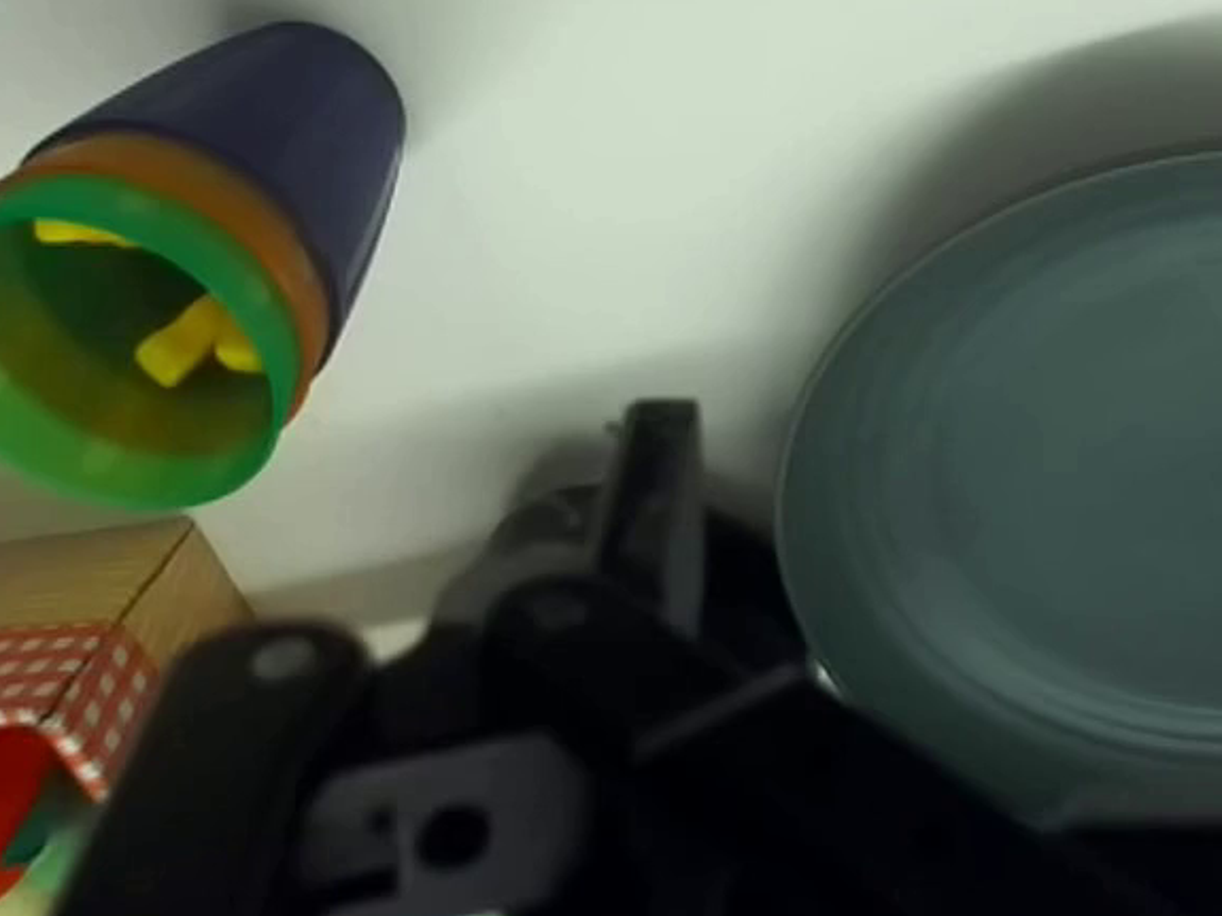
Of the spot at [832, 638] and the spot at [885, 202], the spot at [885, 202] is lower.
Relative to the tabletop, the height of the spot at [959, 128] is zero centimetres.
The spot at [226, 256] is ten centimetres above the tabletop.
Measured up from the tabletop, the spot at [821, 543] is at three centimetres.
